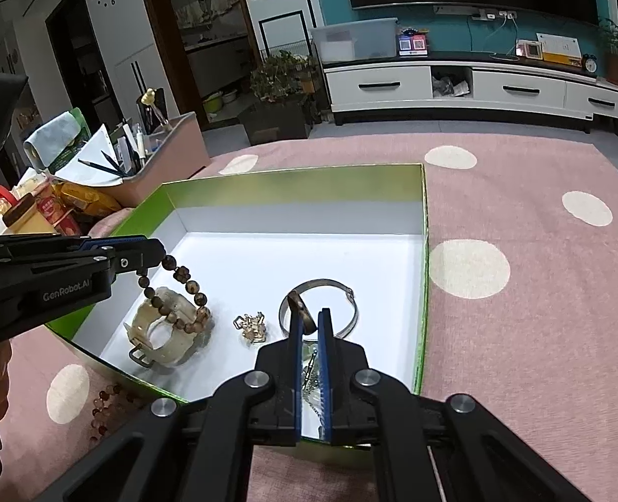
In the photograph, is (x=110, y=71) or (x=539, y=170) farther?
(x=110, y=71)

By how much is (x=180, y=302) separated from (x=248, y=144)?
1.819 meters

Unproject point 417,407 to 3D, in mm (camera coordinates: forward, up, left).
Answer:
(66, -39, -27)

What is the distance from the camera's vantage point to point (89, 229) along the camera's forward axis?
442 millimetres

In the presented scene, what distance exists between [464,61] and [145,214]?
1696 millimetres

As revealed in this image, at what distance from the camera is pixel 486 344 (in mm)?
175

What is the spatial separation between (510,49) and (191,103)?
2584mm

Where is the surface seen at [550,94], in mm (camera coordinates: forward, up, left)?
(1152, 865, -1366)

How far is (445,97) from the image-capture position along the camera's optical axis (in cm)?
144.4

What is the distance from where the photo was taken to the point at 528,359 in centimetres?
15.5

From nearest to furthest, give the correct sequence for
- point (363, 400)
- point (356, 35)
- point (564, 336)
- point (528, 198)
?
point (363, 400) → point (564, 336) → point (528, 198) → point (356, 35)

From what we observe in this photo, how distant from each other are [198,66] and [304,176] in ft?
10.400

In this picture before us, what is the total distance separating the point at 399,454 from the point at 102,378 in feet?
0.901

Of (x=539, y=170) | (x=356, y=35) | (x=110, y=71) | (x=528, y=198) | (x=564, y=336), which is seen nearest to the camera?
(x=564, y=336)

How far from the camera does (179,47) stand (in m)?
2.103

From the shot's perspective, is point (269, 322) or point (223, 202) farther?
point (223, 202)

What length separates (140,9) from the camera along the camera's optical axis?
166.9 cm

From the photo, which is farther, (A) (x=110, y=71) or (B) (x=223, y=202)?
(A) (x=110, y=71)

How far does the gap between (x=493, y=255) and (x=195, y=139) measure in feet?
1.600

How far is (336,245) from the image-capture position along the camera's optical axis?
11.03 inches

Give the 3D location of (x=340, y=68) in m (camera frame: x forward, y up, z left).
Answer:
(1.487, 1.013, -0.176)

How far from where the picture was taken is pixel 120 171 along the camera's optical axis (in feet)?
1.342

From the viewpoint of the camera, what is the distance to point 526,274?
204 mm
